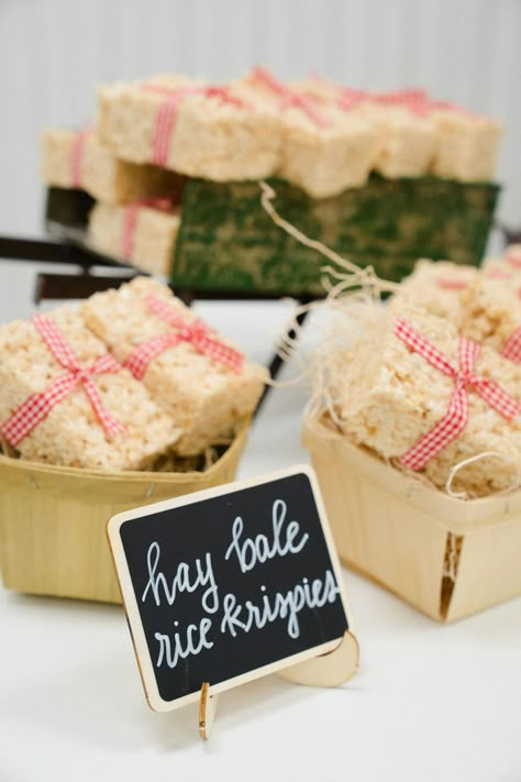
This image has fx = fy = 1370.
Based on the photo, the length of the rice krispie treat square near x=177, y=361 is estimated at 8.6 cm.
The camera is separated from the wooden frame of chalkboard near x=233, y=588 by 54.9 cm.
End to end, the stack of rice krispie treats near x=250, y=147 spans about 26.2 cm.
The gingham ribbon bow near x=178, y=337 lies at roughly 64.4 cm from the camera.
In reality, the wooden frame of chalkboard near x=233, y=588 is 8.8 cm wide.
